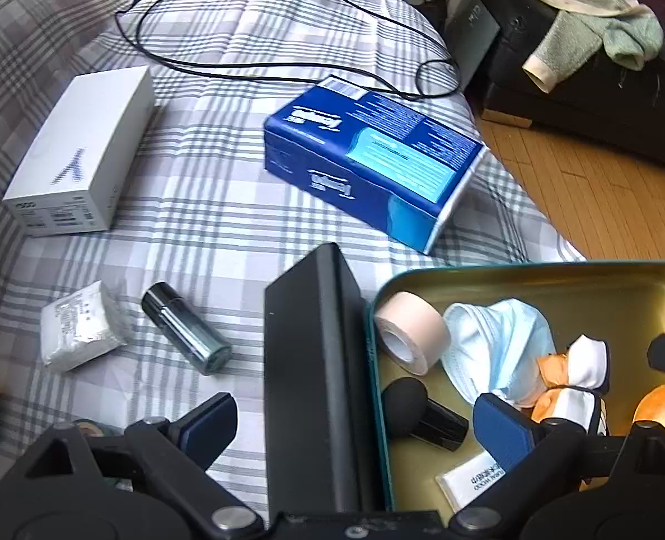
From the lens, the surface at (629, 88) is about 32.9 inches away.
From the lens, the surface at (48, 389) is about 9.5 inches away.
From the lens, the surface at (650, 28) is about 28.6 inches away.
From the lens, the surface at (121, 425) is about 9.2 inches away.
